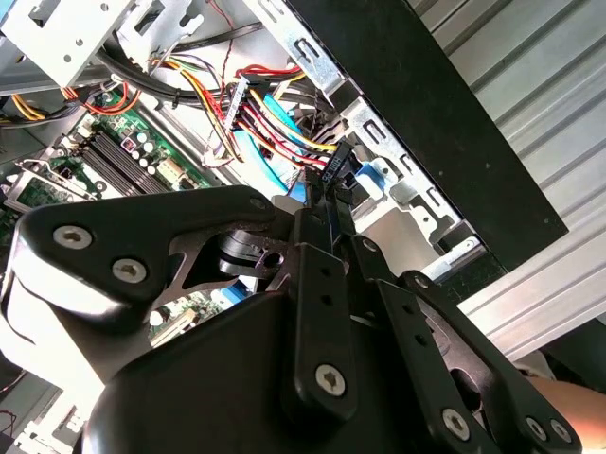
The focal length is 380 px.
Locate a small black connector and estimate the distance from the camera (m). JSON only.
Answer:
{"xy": [333, 169], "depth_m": 0.177}

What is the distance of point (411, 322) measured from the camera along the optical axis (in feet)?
0.294

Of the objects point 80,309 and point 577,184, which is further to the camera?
point 577,184

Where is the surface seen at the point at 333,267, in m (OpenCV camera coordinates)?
(0.008, 0.011, 0.097)

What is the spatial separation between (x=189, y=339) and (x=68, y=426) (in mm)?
413

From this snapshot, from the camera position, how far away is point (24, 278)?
0.067 m

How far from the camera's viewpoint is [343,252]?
0.128 metres

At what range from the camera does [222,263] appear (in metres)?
0.110

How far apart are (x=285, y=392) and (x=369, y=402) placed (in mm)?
19

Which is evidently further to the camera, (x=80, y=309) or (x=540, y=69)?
(x=540, y=69)

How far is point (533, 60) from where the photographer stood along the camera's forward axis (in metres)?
0.318

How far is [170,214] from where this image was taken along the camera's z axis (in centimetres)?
9.0

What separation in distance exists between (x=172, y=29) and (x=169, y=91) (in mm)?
42

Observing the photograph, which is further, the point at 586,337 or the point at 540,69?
the point at 586,337

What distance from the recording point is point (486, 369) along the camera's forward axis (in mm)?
94

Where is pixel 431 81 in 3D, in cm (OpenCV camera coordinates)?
(5.7, -6.3, 16.3)

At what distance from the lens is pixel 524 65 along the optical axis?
0.320 meters

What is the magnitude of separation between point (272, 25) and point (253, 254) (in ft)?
0.361
